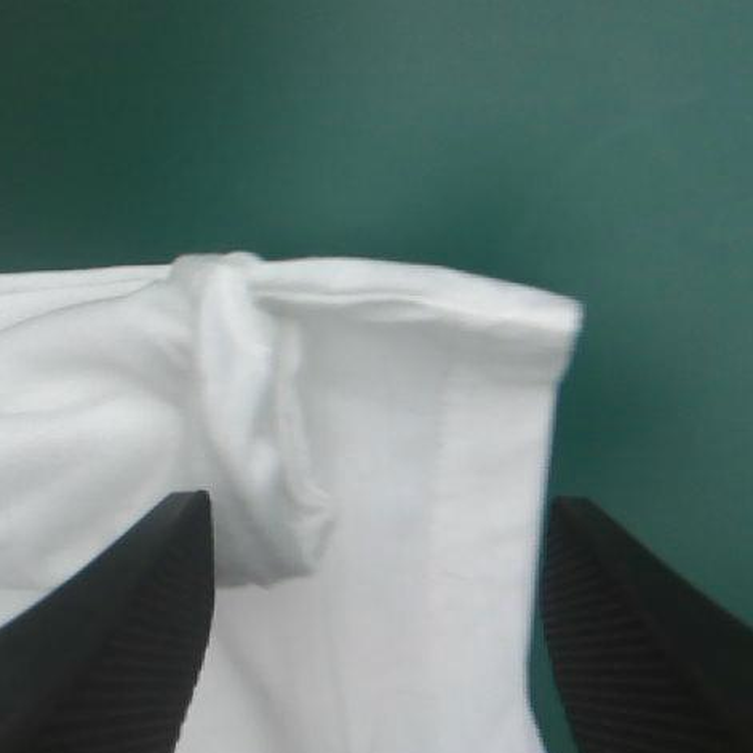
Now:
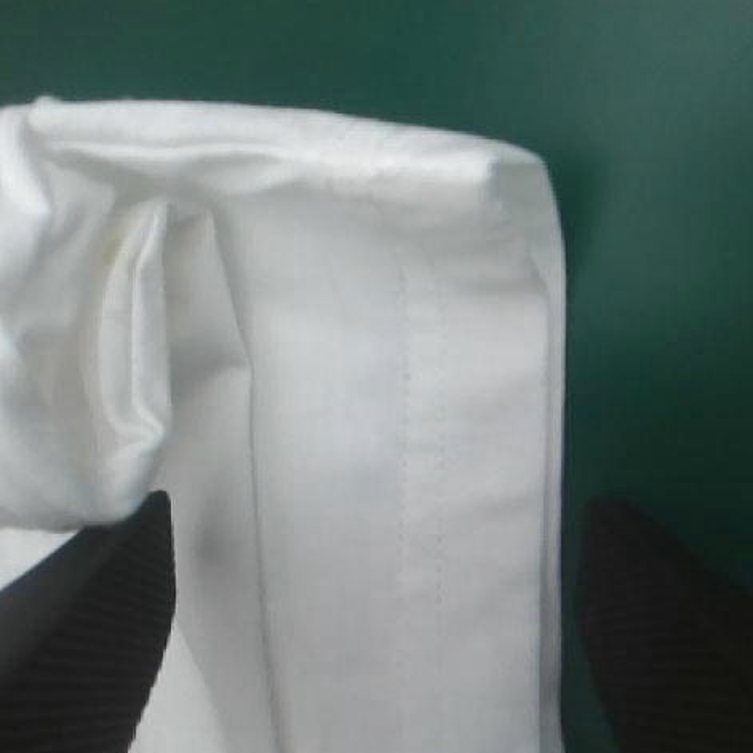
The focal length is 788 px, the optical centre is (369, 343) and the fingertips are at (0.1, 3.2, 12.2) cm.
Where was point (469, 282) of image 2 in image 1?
[507, 379]
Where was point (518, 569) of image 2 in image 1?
[510, 578]
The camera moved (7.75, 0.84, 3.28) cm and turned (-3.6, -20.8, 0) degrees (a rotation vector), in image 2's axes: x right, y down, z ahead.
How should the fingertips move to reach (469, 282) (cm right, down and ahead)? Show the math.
In image 1: (507, 379)
Lens distortion: small
With the camera's turn undone = (507, 379) rotated by (3.6, 20.8, 0) degrees = (837, 331)
Shift in x = 837 - 469 = 368 px
Pixels from centre = 837 - 369 = 468 px
Depth = (focal length * move right - pixels from centre * move ahead) / shift = (788 * 7.75 - 468 * 3.28) / 368 = (6107 - 1535.04) / 368 = 4571.96 / 368 = 12.4 cm
Right of the camera = (x - centre x) * depth / focal length = (469 - 369) * 12.4 / 788 = 1.6 cm
Down from the camera = (y - centre y) * depth / focal length = (282 - 343) * 12.4 / 788 = -1.0 cm
From the fingertips = (right, down, depth) - fingertips = (1.6, -1.0, 12.4) - (0.1, 3.2, 12.2) = (1.5, -4.2, 0.2) cm
Between the fingers? no
